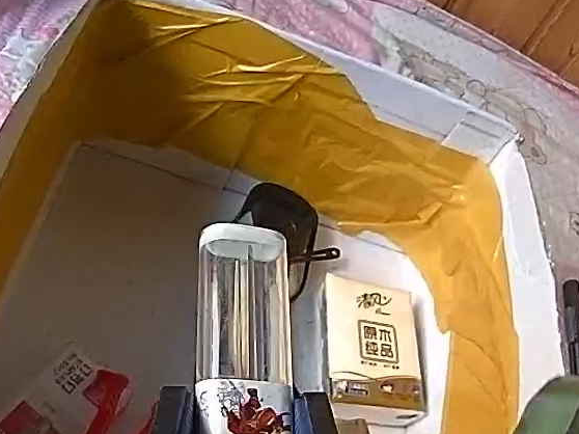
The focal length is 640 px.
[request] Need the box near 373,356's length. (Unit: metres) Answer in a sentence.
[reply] Physically, the box near 373,356 is about 0.074 meters in length.
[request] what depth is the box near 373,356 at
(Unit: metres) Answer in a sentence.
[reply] In this image, the depth of the box near 373,356 is roughly 0.314 meters.
